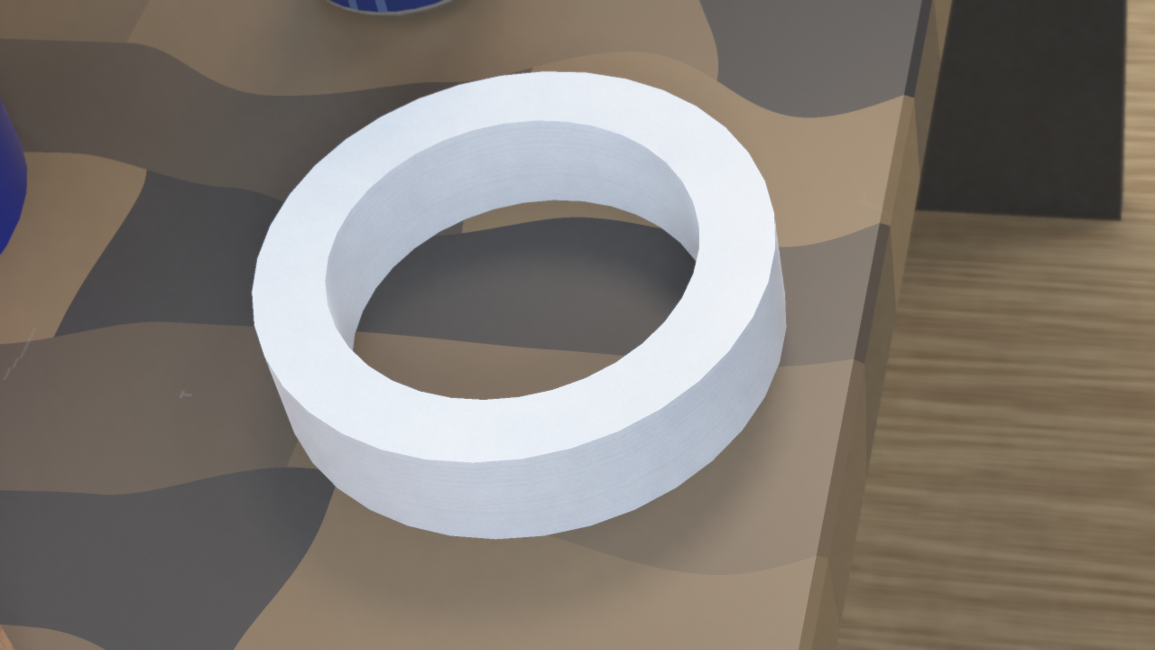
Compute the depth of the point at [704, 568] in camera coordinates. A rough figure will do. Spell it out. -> Four hundred forty-five millimetres
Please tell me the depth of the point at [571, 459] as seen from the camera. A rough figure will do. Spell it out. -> Four hundred forty-one millimetres
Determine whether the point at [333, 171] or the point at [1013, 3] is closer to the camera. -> The point at [333, 171]
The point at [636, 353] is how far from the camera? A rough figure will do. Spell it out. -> Four hundred fifty-one millimetres
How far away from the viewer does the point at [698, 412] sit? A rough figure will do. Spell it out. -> Four hundred fifty millimetres
